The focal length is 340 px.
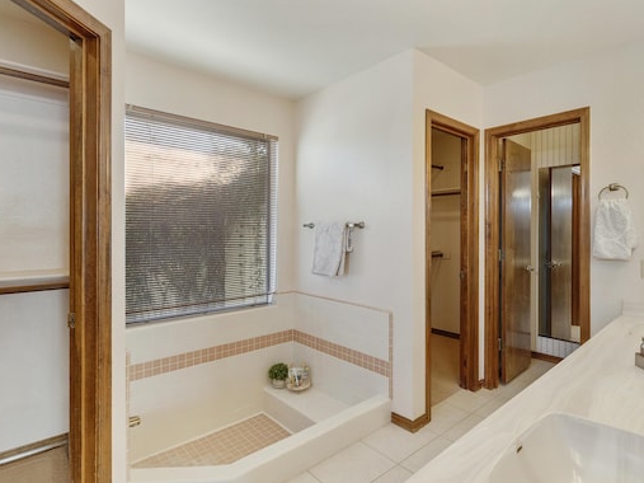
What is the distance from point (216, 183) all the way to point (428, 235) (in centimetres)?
165

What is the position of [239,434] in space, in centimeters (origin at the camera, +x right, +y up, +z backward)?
(-60, -142, -251)

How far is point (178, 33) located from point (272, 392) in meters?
2.56

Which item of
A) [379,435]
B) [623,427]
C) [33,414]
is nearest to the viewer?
[623,427]

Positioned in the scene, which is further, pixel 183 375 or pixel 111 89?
pixel 183 375

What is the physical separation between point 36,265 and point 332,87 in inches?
87.2

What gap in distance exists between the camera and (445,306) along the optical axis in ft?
13.5

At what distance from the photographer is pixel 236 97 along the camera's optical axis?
2.82m

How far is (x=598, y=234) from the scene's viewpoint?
77.5 inches

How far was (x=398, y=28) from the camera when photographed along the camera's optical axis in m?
1.93

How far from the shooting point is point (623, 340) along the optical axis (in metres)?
1.43

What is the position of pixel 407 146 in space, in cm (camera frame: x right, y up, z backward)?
(55, 60, -215)

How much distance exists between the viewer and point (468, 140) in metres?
2.61

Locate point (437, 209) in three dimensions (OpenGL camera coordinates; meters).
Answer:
(1.48, 0.41, -4.20)

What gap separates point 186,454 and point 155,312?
0.97 metres

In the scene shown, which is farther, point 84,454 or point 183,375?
point 183,375

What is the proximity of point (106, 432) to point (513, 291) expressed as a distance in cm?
280

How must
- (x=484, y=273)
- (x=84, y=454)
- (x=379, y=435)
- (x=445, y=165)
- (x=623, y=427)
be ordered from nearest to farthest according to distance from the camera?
(x=623, y=427), (x=84, y=454), (x=379, y=435), (x=484, y=273), (x=445, y=165)

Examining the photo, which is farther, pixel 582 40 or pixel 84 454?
pixel 582 40

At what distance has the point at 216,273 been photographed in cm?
269

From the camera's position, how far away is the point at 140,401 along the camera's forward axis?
7.37ft

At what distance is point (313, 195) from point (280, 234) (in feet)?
1.53

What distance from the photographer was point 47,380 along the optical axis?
1793 millimetres
